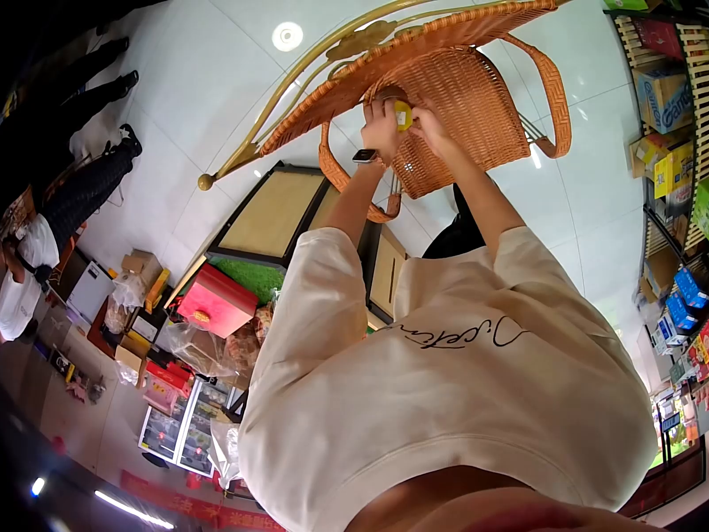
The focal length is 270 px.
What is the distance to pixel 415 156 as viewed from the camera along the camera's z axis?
0.730 metres

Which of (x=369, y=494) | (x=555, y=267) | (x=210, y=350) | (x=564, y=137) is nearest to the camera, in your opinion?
(x=369, y=494)

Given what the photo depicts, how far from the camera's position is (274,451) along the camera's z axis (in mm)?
176

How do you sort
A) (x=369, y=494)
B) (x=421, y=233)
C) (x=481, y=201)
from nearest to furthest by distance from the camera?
(x=369, y=494) < (x=481, y=201) < (x=421, y=233)

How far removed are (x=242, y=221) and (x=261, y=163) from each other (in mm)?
606

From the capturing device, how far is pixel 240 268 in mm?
1006

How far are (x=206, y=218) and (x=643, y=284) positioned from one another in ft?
10.940

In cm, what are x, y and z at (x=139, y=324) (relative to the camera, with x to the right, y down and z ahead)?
(-220.1, 57.0, 205.4)

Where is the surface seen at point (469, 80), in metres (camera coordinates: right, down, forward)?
(0.276, -0.480, 0.531)

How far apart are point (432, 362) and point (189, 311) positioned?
1.185 metres

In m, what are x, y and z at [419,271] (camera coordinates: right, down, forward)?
(0.153, 0.012, 0.623)

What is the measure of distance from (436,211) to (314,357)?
4.097 ft

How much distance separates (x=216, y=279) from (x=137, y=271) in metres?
1.803

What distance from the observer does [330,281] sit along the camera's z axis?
339mm

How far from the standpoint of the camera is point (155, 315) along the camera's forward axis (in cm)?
226.1

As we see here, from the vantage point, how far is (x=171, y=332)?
141.5 cm

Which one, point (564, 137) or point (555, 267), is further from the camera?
point (564, 137)

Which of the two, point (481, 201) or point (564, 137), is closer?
point (481, 201)

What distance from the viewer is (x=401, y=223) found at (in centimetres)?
146.4

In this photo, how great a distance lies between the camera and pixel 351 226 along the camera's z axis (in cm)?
43.0

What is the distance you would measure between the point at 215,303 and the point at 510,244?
3.464ft

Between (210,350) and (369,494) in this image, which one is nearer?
(369,494)

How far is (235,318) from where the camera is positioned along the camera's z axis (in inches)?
43.63
